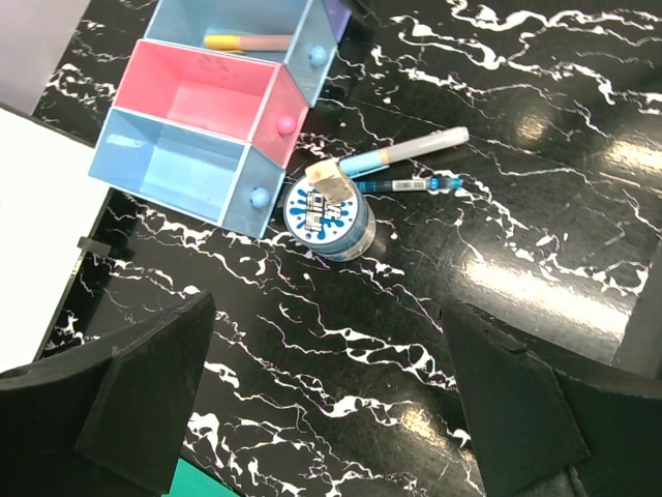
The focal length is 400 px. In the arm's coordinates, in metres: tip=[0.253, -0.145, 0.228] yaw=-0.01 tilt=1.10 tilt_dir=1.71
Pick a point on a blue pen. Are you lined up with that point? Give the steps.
Blue pen: pixel (432, 183)
Where the gripper would land if lowered straight down: (396, 326)
Gap right in the picture ≈ 0.037 m
Gap up in the picture ≈ 0.124 m
Picture right, in the arm's axes = (cos(yaw), sin(yaw)) = (cos(-0.01), sin(-0.01)) = (1.000, -0.010)
Picture up, in the arm's axes = (-sin(yaw), cos(yaw)) = (0.010, 1.000)
Move = gap right × picture right + gap up × picture up = 0.037 × (1.000, -0.010) + 0.124 × (0.010, 1.000) = (0.038, 0.124) m
Target = tip + move = (0.253, -0.145) + (0.038, 0.124) = (0.291, -0.021) m
Distance to move = √(0.038² + 0.124²) = 0.130 m
Lined up (within 0.02 m)? 0.130 ≥ 0.02, so no
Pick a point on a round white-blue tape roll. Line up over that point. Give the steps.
Round white-blue tape roll: pixel (338, 232)
Where the gripper would land if lowered straight down: (396, 326)
Gap right in the picture ≈ -0.035 m
Gap up in the picture ≈ 0.068 m
Picture right, in the arm's axes = (cos(yaw), sin(yaw)) = (cos(-0.01), sin(-0.01)) = (1.000, -0.010)
Picture up, in the arm's axes = (-sin(yaw), cos(yaw)) = (0.010, 1.000)
Move = gap right × picture right + gap up × picture up = -0.035 × (1.000, -0.010) + 0.068 × (0.010, 1.000) = (-0.034, 0.068) m
Target = tip + move = (0.253, -0.145) + (-0.034, 0.068) = (0.219, -0.077) m
Distance to move = √((-0.034)² + 0.068²) = 0.076 m
Lined up already (within 0.02 m)? 0.076 ≥ 0.02, so no
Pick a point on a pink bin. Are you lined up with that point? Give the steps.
Pink bin: pixel (242, 98)
Where the gripper would land if lowered straight down: (396, 326)
Gap right in the picture ≈ -0.151 m
Gap up in the picture ≈ 0.231 m
Picture right, in the arm's axes = (cos(yaw), sin(yaw)) = (cos(-0.01), sin(-0.01)) = (1.000, -0.010)
Picture up, in the arm's axes = (-sin(yaw), cos(yaw)) = (0.010, 1.000)
Move = gap right × picture right + gap up × picture up = -0.151 × (1.000, -0.010) + 0.231 × (0.010, 1.000) = (-0.149, 0.233) m
Target = tip + move = (0.253, -0.145) + (-0.149, 0.233) = (0.104, 0.088) m
Distance to move = √((-0.149)² + 0.233²) = 0.277 m
Lined up (within 0.02 m)? 0.277 ≥ 0.02, so no
